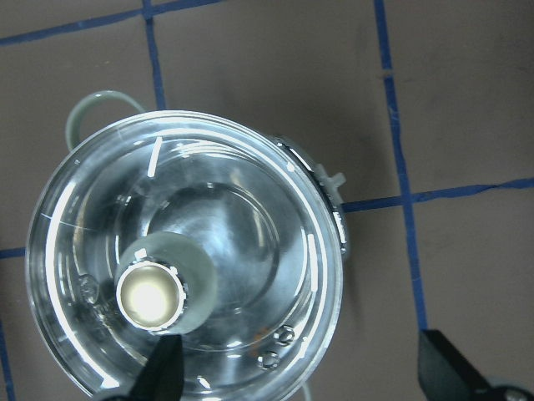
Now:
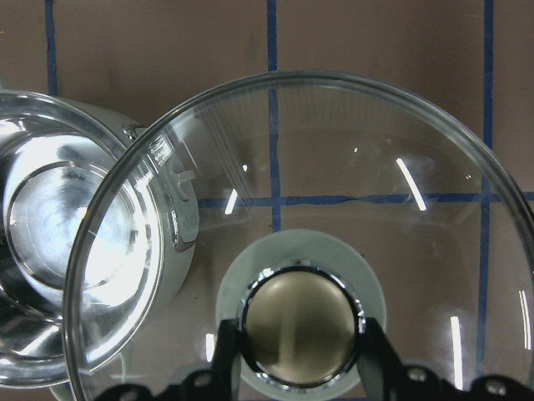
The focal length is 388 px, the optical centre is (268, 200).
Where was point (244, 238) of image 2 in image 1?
[376, 241]
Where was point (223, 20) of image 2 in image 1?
[328, 15]
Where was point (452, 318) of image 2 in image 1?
out of view
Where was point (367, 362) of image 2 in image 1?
on the gripper
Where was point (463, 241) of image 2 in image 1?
out of view
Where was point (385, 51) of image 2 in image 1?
[508, 20]
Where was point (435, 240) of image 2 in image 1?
out of view
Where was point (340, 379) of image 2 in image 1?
out of view
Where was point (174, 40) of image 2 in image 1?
[279, 44]
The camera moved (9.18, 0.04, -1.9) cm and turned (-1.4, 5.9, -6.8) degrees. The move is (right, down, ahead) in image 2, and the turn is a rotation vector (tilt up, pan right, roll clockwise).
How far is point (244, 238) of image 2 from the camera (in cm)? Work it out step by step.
Same point in image 1: (376, 241)
Lens distortion: small
Corrected for the turn = (376, 241) rotated by (1.4, -5.9, 6.8) degrees = (329, 240)
Shift in x = 329 - 244 = 85 px
Pixels from centre = 329 - 268 = 61 px
Depth = (focal length * move right - pixels from centre * move ahead) / shift = (388 * 9.18 - 61 * (-1.9)) / 85 = (3561.84 - (-115.9)) / 85 = 3677.74 / 85 = 43.3 cm
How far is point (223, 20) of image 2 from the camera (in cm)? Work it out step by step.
Same point in image 1: (328, 15)
Lens distortion: small
Corrected for the turn = (328, 15) rotated by (1.4, -5.9, 6.8) degrees = (310, 12)
Shift in x = 310 - 223 = 87 px
Pixels from centre = 310 - 268 = 42 px
Depth = (focal length * move right - pixels from centre * move ahead) / shift = (388 * 9.18 - 42 * (-1.9)) / 87 = (3561.84 - (-79.8)) / 87 = 3641.64 / 87 = 41.9 cm
